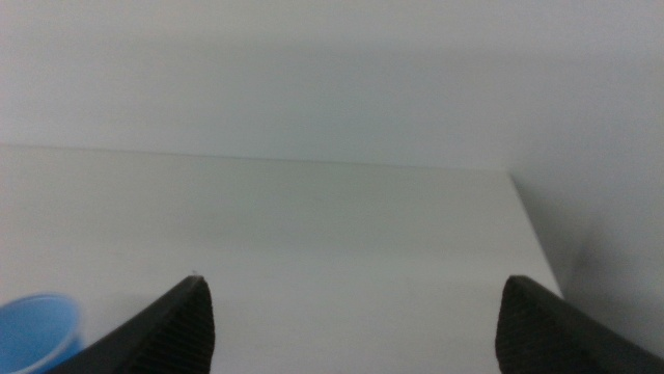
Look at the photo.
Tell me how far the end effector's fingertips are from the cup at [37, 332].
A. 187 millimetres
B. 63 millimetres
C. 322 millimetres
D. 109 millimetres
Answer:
C. 322 millimetres
